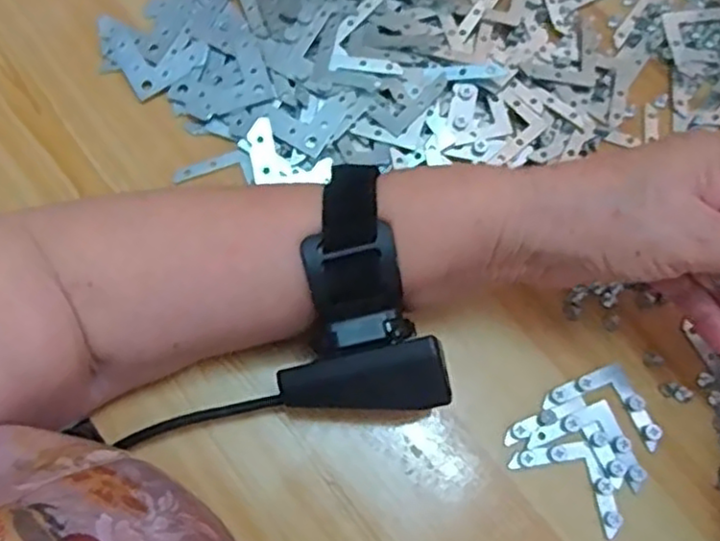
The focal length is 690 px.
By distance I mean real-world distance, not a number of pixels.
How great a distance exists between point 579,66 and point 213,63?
0.653 ft

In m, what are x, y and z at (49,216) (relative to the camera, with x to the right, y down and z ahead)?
(-0.126, -0.022, 0.268)

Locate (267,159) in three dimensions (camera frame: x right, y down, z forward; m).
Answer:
(-0.049, -0.058, 0.357)

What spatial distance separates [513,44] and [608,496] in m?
0.237

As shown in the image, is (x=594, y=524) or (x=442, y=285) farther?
(x=594, y=524)

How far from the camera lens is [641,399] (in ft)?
1.097

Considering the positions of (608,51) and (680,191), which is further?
(608,51)

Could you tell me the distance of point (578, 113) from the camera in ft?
1.243

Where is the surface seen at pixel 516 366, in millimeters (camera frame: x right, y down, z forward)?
(73, 46, 334)

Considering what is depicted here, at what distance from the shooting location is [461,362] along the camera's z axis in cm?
33.4

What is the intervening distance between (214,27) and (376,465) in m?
0.250

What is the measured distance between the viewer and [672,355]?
1.129ft

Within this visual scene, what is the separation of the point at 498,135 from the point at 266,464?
0.205m

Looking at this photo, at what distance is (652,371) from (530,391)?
60 mm

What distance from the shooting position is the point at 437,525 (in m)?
0.311

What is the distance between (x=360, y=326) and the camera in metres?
0.288

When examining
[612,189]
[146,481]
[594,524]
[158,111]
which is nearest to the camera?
[146,481]

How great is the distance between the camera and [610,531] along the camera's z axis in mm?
314

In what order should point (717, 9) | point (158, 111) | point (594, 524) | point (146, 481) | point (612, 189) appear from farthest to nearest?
point (717, 9)
point (158, 111)
point (594, 524)
point (612, 189)
point (146, 481)

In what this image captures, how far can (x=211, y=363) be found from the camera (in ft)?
1.051

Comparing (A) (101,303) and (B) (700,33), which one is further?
(B) (700,33)

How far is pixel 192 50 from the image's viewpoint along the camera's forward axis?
37.5cm

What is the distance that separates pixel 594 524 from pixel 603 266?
0.410 ft
